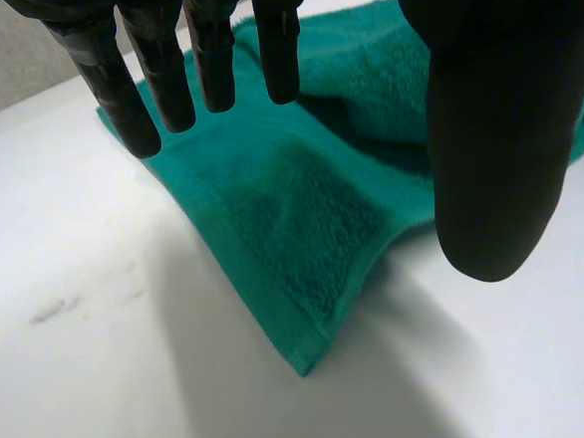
Between the spot at pixel (184, 380) and the spot at pixel (71, 265), the one lying at greater depth is the spot at pixel (71, 265).
The depth of the spot at pixel (449, 412) is 20.1 cm.
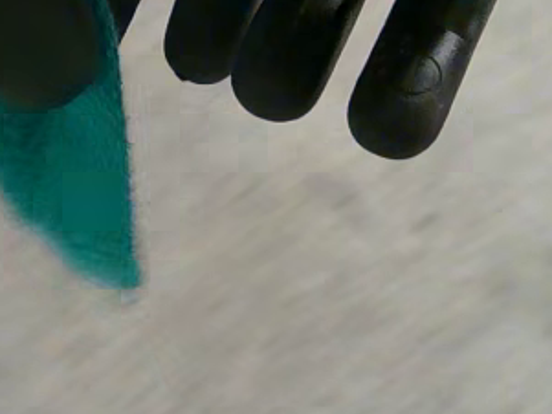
The depth of the spot at pixel (541, 57) is 63.1 cm.
